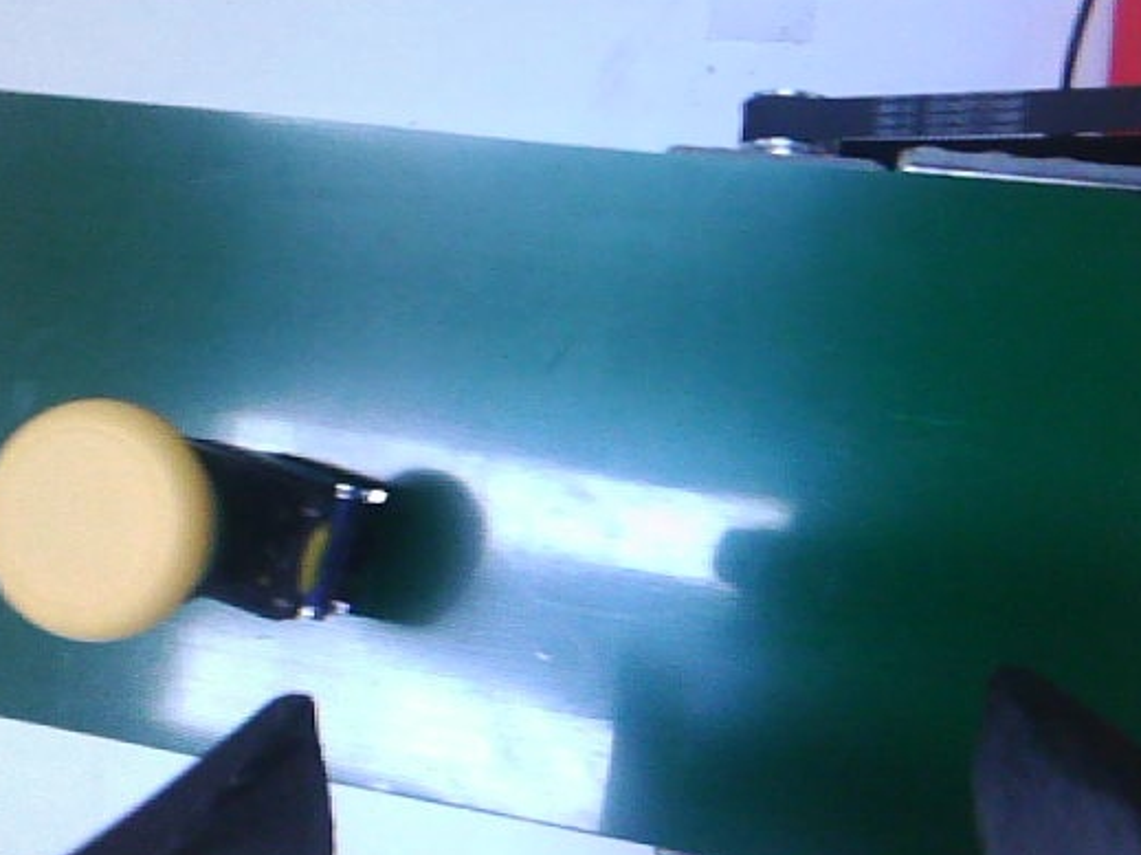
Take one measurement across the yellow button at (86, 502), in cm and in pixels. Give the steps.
True size ≈ 3.7 cm
Edges: (42, 413), (148, 625)
Size in pixels = √((148 − 42)² + (625 − 413)²) = 237 px
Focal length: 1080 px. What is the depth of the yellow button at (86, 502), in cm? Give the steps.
Depth = focal length × true size ÷ size in pixels = 1080 × 3.7 ÷ 237 = 16.9 cm
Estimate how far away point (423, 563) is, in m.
0.24
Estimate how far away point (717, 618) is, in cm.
22.9
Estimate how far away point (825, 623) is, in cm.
22.6
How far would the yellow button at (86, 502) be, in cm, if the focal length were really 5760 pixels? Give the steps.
Depth = focal length × true size ÷ size in pixels = 5760 × 3.7 ÷ 237 = 89.9 cm
